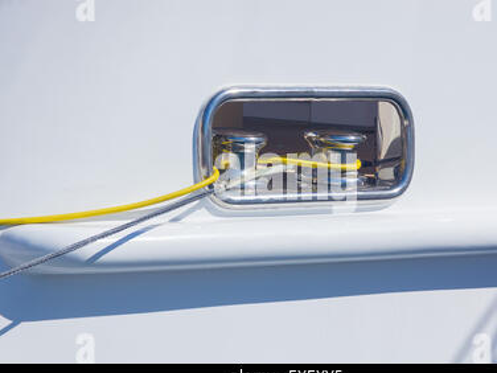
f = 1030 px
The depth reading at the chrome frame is 2.08 m.
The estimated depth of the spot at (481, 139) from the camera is 2.20 m.
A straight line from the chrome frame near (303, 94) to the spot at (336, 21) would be 0.16 m long.
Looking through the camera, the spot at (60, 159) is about 2.02 m away.
